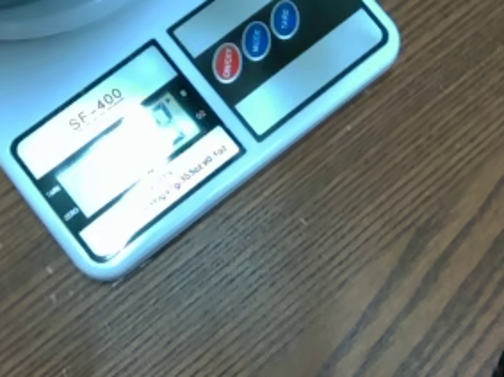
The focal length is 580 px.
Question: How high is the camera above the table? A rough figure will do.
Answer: Approximately 22 cm

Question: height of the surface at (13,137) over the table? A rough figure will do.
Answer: Approximately 2 cm

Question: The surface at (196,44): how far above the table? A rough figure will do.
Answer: Approximately 2 cm

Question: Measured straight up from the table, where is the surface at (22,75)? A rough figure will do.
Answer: Approximately 2 cm

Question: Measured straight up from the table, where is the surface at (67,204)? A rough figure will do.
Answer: Approximately 2 cm

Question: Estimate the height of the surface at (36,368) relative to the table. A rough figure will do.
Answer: Approximately 0 cm

